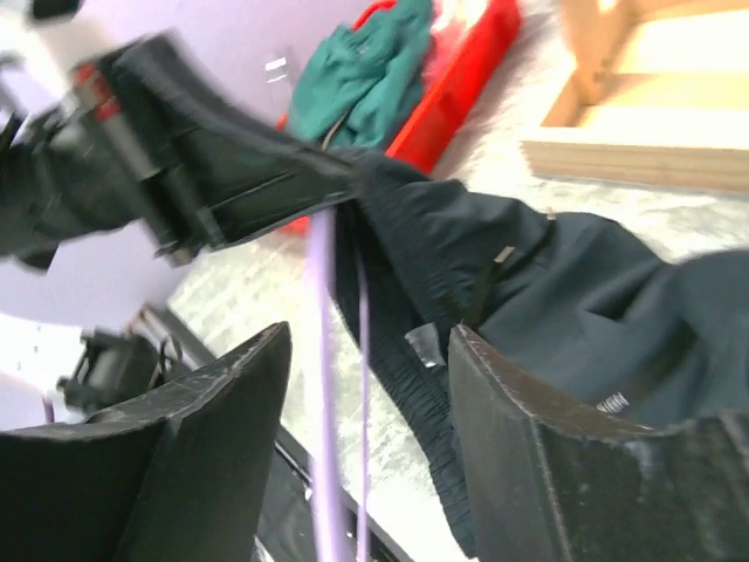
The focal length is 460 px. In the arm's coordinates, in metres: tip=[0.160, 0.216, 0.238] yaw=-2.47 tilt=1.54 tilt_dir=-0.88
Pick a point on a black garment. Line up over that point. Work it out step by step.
Black garment: pixel (586, 309)
Spot straight below the gripper: (562, 488)
Error right in the image ≈ 0.054 m
Error up in the image ≈ 0.072 m
Image right, in the arm's axes = (cos(yaw), sin(yaw)) = (cos(-2.47), sin(-2.47)) = (-0.783, -0.622)
Image up, in the arm's axes = (-sin(yaw), cos(yaw)) = (0.622, -0.783)
Move = error right × image right + error up × image up = 0.054 × (-0.783, -0.622) + 0.072 × (0.622, -0.783) = (0.003, -0.090) m
Target = tip + move = (0.160, 0.216) + (0.003, -0.090) = (0.163, 0.126) m
Length of the move = √(0.003² + (-0.090)²) = 0.090 m
Lined up before the move (within 0.02 m)? 0.090 ≥ 0.02, so no
